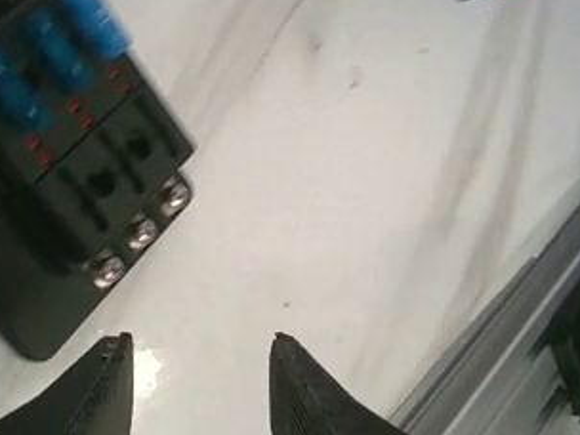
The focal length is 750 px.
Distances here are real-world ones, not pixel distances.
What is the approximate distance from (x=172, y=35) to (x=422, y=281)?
14.2cm

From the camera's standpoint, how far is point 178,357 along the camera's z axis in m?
0.214

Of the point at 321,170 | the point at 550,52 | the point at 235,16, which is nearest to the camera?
the point at 235,16

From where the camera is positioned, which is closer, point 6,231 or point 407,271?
point 6,231

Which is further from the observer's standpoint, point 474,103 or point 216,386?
point 474,103

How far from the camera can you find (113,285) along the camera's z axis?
0.641 ft

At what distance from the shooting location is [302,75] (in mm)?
264

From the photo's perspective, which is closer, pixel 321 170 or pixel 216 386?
pixel 216 386

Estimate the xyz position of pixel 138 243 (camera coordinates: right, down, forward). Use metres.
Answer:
(-0.041, 0.007, 0.198)

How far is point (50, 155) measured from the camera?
16.9 cm

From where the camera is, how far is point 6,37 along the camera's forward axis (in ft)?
0.541

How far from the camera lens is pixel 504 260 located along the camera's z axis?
0.350 m

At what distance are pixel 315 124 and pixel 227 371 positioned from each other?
0.303 feet

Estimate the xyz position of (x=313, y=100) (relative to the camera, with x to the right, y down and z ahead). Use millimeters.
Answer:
(8, -41, 267)

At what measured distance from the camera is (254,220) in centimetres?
24.1

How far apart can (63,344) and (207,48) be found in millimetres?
103

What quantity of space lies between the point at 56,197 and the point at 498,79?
0.247m

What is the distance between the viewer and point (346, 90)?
0.917ft

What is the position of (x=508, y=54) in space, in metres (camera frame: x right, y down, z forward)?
(0.101, -0.076, 0.367)

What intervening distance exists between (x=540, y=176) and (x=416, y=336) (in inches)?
5.02

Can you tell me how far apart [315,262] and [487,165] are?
12.2 centimetres

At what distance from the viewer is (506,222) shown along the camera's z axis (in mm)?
352

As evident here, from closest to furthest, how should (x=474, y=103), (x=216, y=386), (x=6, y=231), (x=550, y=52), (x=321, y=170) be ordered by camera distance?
(x=6, y=231) < (x=216, y=386) < (x=321, y=170) < (x=474, y=103) < (x=550, y=52)
